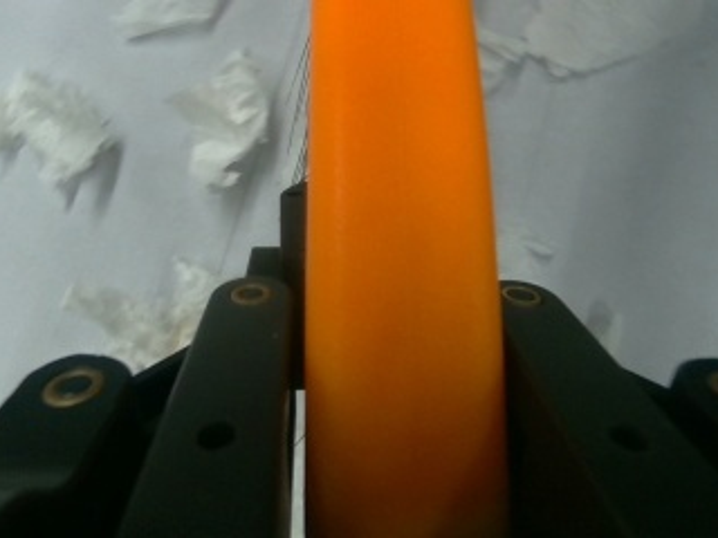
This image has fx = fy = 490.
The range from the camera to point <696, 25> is 17 cm.
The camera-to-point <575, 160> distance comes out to 17 cm.
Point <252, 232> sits 17 cm from the camera.
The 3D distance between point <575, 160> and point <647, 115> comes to 3 cm.
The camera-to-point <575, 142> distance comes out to 17 cm.
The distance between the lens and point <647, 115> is 17 cm.
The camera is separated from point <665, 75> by 17 cm.
